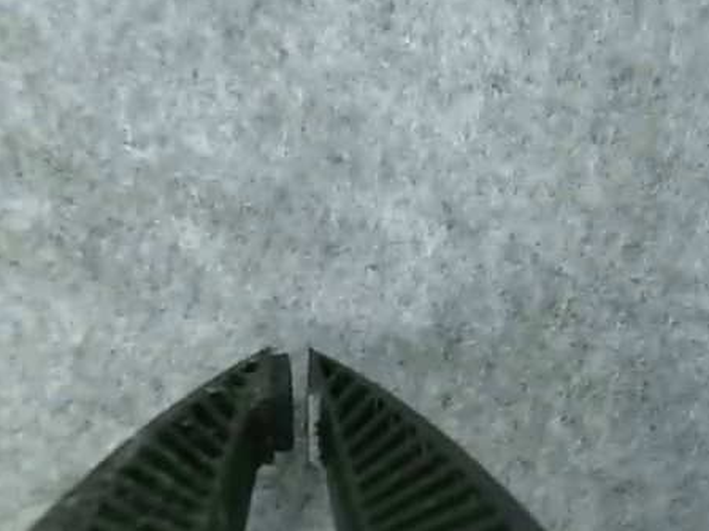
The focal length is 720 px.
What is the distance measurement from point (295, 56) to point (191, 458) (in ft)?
0.246

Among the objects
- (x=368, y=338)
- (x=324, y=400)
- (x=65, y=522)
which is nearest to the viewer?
(x=65, y=522)

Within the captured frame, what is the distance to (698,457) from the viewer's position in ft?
0.512

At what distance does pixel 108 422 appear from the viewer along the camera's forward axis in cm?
12.8

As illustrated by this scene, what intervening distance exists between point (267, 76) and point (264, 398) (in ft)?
0.195

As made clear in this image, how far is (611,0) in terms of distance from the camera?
0.149 m

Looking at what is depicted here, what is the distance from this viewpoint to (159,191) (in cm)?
12.9

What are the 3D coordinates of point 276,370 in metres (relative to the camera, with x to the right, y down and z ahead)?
(-0.013, 0.017, 0.119)

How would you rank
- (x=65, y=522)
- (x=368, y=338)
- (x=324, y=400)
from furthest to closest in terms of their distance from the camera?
(x=368, y=338) > (x=324, y=400) > (x=65, y=522)

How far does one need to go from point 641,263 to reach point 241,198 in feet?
0.274

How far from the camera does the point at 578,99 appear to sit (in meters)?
0.147

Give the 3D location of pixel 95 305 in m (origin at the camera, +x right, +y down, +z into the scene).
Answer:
(-0.046, 0.007, 0.127)

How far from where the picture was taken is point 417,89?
0.456 feet

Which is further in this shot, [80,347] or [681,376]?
[681,376]

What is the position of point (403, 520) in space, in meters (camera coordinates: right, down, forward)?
(0.006, 0.032, 0.090)

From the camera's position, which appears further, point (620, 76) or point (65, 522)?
point (620, 76)

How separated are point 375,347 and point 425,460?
4.0 centimetres

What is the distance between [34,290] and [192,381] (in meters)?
0.032

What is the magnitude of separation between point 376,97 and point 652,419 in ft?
0.290

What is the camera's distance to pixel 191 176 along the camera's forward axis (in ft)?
0.427

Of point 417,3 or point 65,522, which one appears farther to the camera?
point 417,3

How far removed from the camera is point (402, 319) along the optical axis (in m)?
0.139

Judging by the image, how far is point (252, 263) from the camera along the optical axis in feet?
0.436
